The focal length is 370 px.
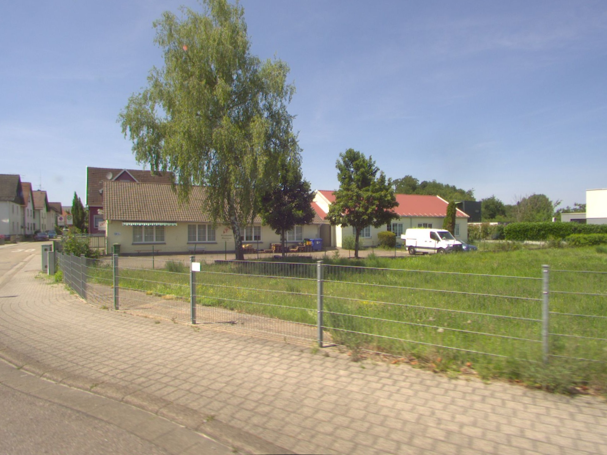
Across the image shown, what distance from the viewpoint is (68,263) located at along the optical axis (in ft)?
41.4

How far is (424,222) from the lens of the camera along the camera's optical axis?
157ft

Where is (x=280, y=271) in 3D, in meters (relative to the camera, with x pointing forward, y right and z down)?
(19.02, -1.17, 2.18)

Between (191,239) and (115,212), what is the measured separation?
6686 mm

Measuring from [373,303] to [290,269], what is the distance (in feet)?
29.4

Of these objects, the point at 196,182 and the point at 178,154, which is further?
the point at 196,182

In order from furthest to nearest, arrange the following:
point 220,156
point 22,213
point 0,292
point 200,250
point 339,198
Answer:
point 22,213 → point 200,250 → point 339,198 → point 220,156 → point 0,292

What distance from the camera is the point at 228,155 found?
54.4 feet

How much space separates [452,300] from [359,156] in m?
21.0

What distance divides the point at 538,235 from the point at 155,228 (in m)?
49.3

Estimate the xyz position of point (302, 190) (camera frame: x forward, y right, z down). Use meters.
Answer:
(27.31, -0.08, -2.62)

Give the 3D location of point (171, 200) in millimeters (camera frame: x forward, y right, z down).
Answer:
(34928, -12536, -2505)

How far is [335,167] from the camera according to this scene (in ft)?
94.8

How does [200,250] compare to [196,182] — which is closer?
[196,182]

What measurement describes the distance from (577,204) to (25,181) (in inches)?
4539

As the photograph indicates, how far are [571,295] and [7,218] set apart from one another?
74.8 metres

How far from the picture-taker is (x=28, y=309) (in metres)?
7.90

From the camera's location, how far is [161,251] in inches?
1270

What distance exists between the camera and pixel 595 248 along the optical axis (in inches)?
1555

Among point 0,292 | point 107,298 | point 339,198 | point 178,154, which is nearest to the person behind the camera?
point 107,298

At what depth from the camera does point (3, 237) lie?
5021 centimetres

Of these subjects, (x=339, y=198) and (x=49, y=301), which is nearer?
(x=49, y=301)

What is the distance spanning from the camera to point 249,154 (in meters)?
16.1
